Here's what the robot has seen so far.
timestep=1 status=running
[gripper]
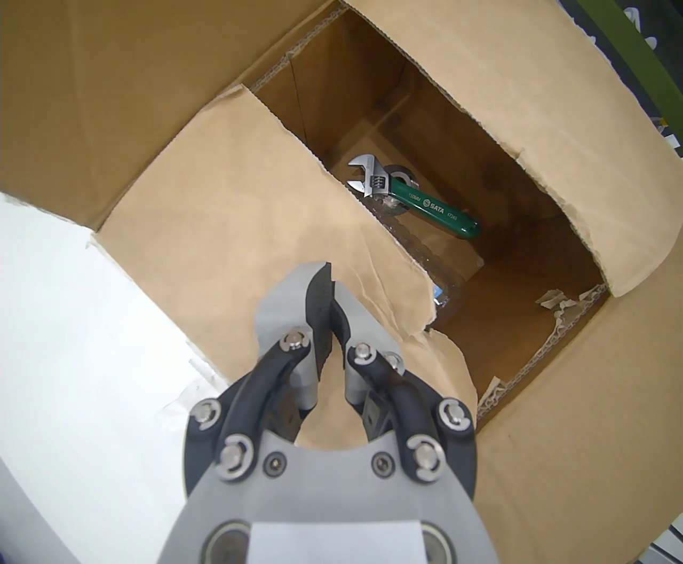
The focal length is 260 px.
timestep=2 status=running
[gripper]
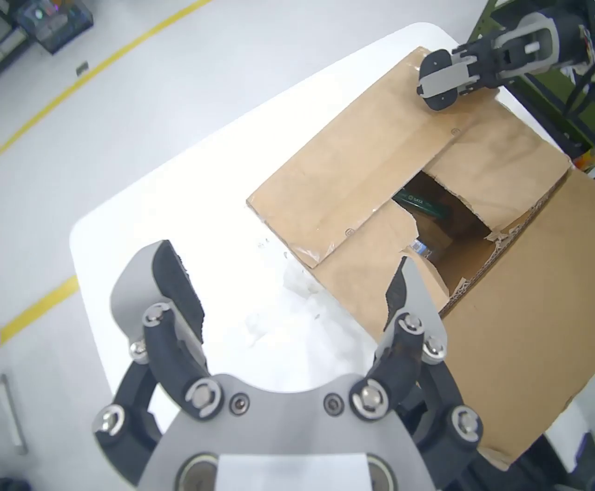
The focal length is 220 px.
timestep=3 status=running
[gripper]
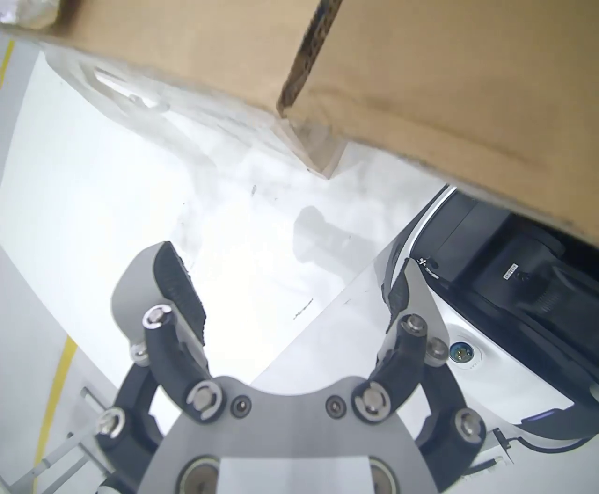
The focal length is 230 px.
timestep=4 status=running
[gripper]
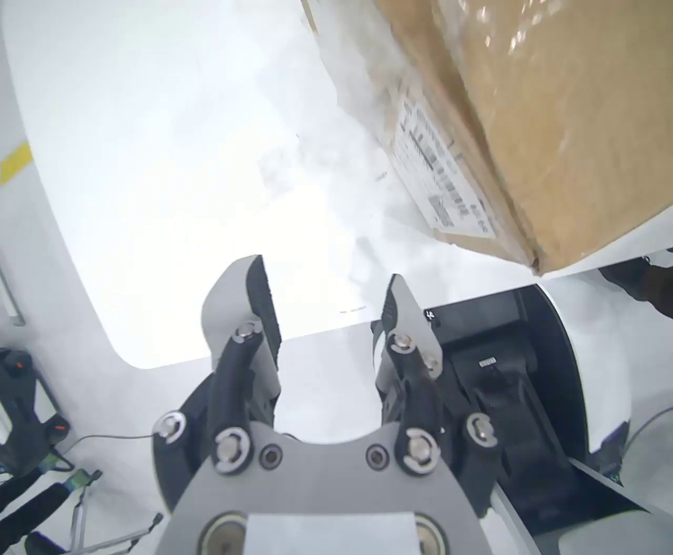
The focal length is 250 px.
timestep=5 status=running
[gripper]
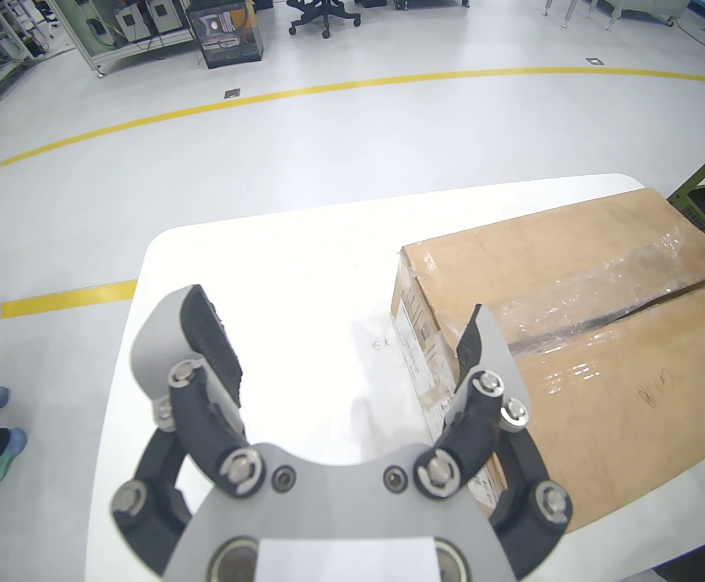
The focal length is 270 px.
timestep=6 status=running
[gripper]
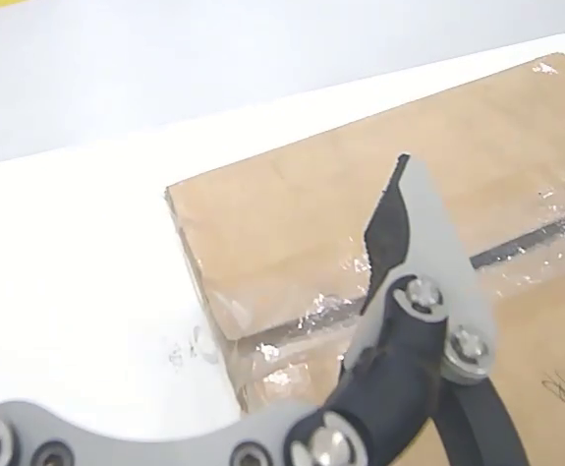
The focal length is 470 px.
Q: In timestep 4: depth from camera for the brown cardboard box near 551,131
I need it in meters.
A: 0.088 m
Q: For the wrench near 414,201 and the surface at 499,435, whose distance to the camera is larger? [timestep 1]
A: The wrench near 414,201
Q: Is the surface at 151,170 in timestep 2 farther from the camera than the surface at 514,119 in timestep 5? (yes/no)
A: No
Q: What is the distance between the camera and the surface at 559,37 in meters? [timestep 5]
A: 2.131 m
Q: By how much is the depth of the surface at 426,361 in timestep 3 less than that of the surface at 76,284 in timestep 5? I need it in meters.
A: 1.128 m
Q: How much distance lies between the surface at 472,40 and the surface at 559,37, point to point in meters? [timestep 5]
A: 0.911 m
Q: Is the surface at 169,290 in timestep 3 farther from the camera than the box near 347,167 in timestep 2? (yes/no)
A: No
